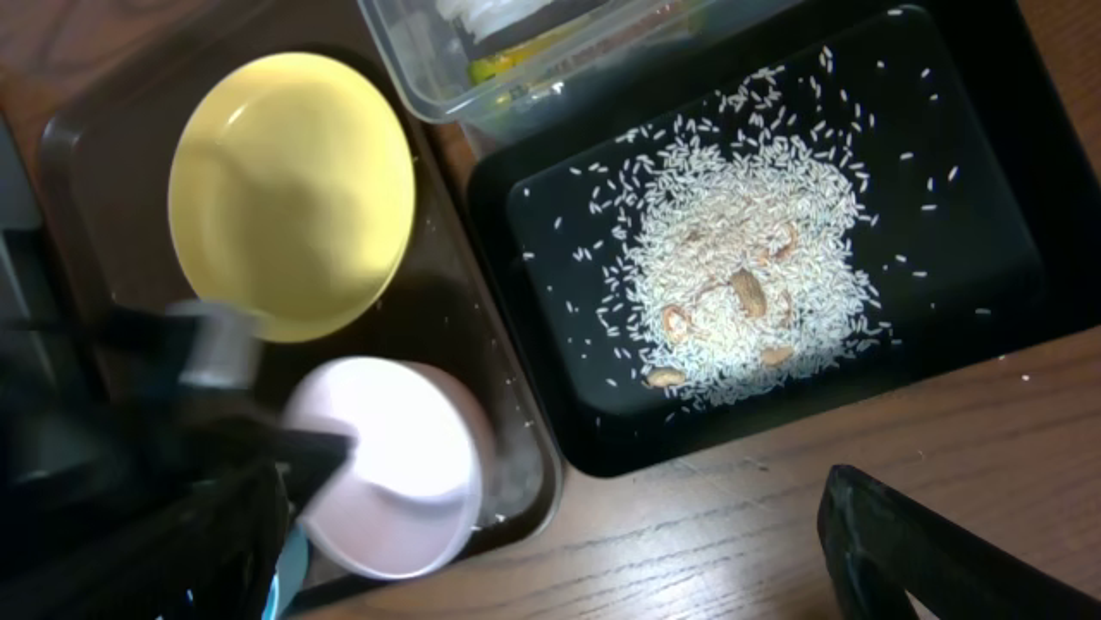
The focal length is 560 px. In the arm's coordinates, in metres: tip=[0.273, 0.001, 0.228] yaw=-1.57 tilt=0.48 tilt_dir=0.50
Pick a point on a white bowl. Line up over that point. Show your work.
White bowl: pixel (391, 514)
Where the gripper would land: (647, 365)
Gap right in the picture ≈ -0.148 m
Gap up in the picture ≈ -0.091 m
Picture right, in the arm's axes = (cos(yaw), sin(yaw)) = (cos(-1.57), sin(-1.57)) = (0.001, -1.000)
Picture up, in the arm's axes = (-sin(yaw), cos(yaw)) = (1.000, 0.001)
Move = gap right × picture right + gap up × picture up = -0.148 × (0.001, -1.000) + (-0.091) × (1.000, 0.001) = (-0.091, 0.148) m
Target = tip + move = (0.273, 0.001) + (-0.091, 0.148) = (0.182, 0.149) m
Distance to move = √((-0.091)² + 0.148²) = 0.174 m
Lined up before moving (within 0.02 m)? 0.174 ≥ 0.02, so no
